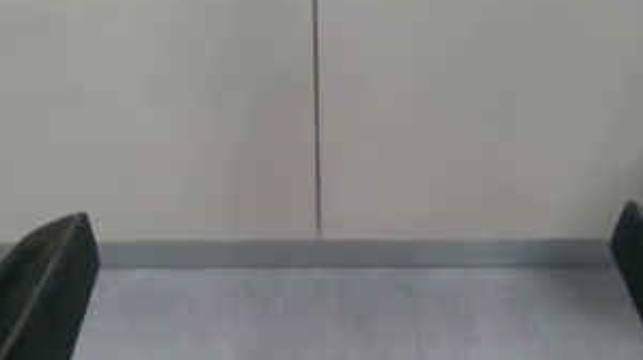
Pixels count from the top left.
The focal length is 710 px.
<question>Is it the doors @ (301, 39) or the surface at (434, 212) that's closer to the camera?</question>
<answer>doors @ (301, 39)</answer>
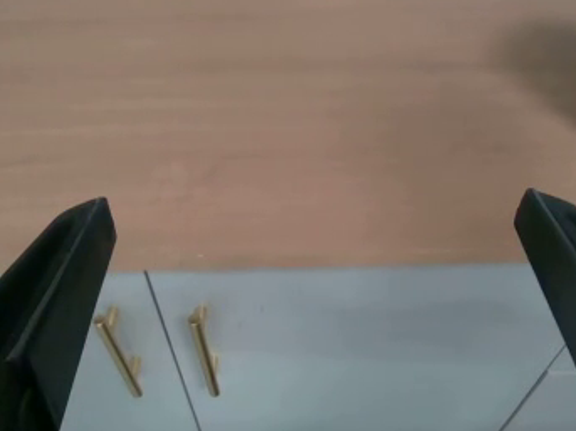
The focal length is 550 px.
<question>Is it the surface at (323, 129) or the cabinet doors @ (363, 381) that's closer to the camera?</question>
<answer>surface at (323, 129)</answer>
